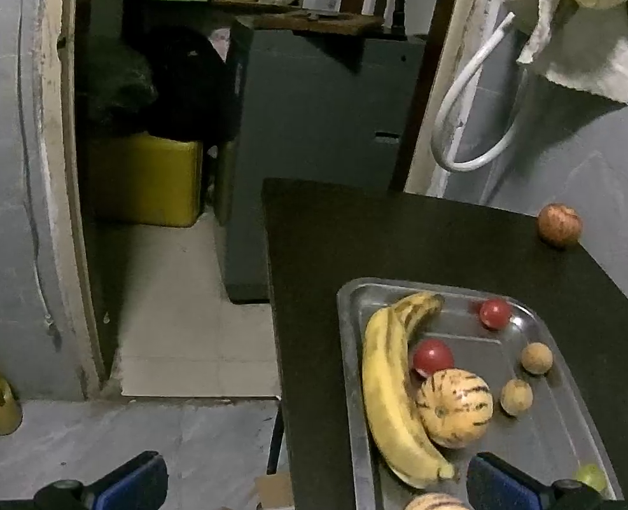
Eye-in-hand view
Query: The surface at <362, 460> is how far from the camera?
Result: 0.264 m.
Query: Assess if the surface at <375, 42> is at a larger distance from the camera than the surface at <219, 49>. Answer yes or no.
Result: No.
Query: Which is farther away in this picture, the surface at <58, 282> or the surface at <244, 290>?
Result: The surface at <244, 290>.
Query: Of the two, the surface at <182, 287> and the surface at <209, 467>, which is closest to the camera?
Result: The surface at <209, 467>.
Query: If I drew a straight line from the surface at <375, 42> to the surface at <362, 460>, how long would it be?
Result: 1.113 m.
